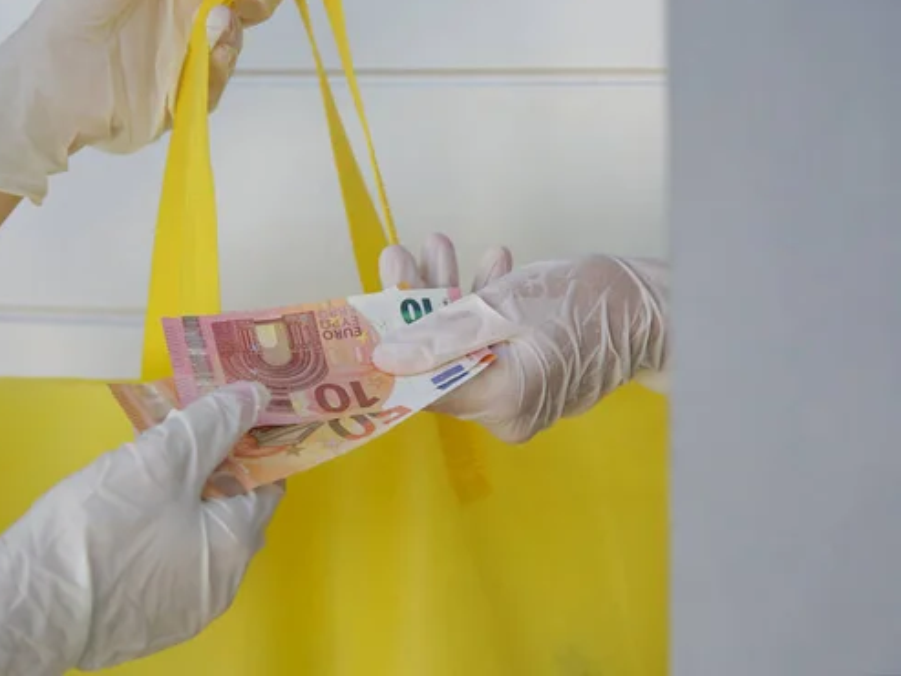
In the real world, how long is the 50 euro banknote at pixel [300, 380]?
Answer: 14.3 centimetres
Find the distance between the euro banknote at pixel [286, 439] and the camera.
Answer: 63.8 centimetres
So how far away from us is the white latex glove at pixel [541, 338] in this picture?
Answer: 65.9 centimetres
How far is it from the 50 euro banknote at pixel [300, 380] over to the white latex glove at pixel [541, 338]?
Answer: 9.6 centimetres
